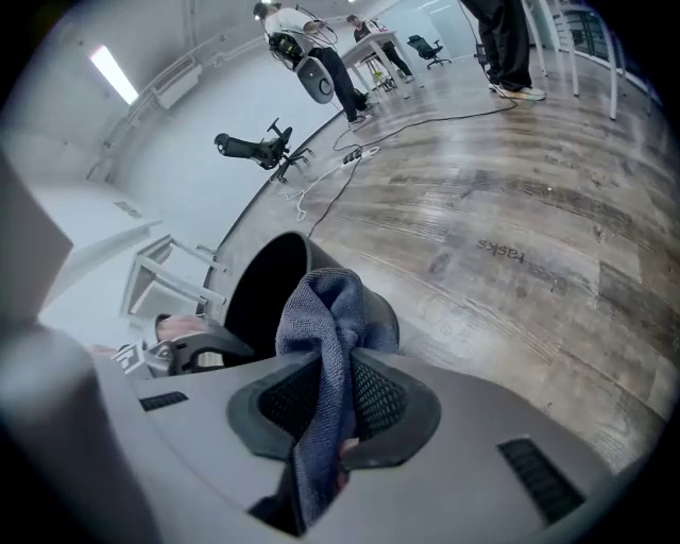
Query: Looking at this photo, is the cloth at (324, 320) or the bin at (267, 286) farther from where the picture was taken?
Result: bin
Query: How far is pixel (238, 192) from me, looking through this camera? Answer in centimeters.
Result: 285.1
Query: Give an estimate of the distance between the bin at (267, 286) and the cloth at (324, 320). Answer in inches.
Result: 8.9
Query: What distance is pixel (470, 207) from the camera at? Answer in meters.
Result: 0.326
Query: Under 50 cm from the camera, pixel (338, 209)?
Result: no
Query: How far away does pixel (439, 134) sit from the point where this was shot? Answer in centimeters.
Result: 53.7
